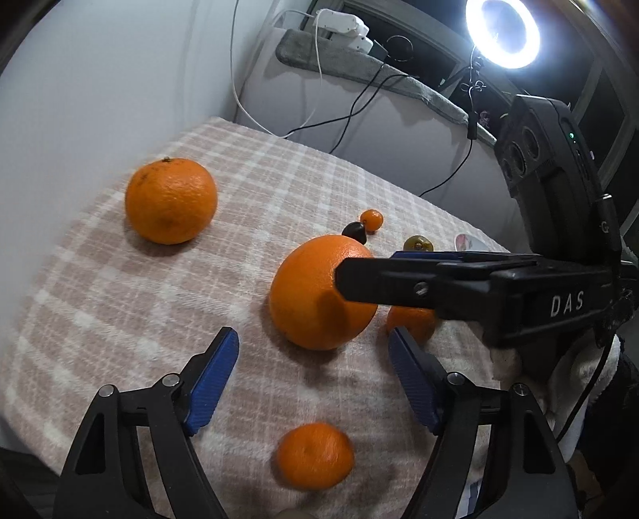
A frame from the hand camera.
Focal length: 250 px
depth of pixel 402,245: 273mm
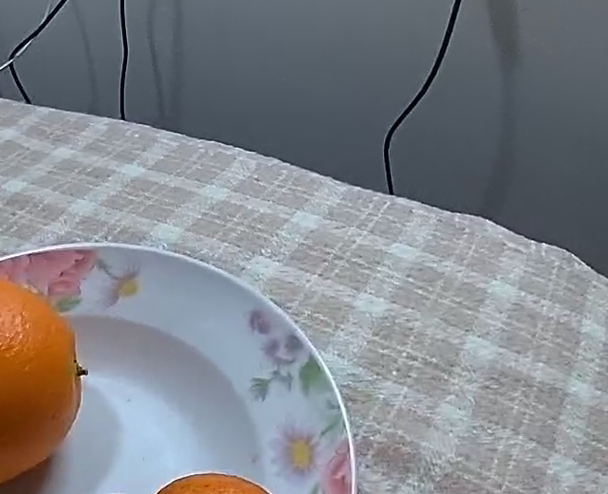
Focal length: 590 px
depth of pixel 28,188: 288mm
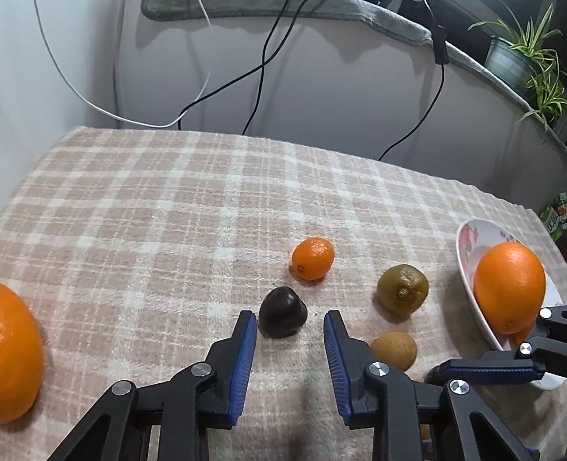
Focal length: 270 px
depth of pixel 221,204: 193mm
